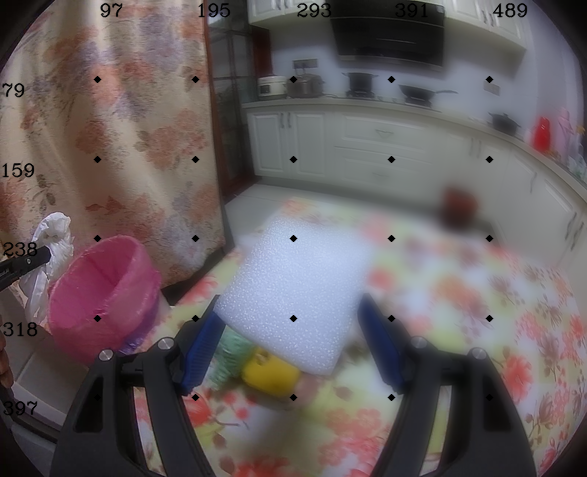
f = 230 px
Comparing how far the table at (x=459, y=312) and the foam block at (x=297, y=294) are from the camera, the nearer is the foam block.
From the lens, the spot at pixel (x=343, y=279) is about 0.100 m away.
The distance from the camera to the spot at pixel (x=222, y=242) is 0.746 m.
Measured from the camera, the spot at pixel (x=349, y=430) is 0.166 m away.
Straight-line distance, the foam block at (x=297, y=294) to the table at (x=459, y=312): 0.303 m.
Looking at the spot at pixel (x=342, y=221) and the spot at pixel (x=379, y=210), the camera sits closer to the spot at pixel (x=342, y=221).
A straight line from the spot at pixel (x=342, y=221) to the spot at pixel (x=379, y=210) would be 1.314 m long.
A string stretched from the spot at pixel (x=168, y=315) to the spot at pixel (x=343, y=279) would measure 0.310 m.
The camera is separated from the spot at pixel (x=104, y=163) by 0.314 m.
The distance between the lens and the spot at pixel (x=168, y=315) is 0.300 m.
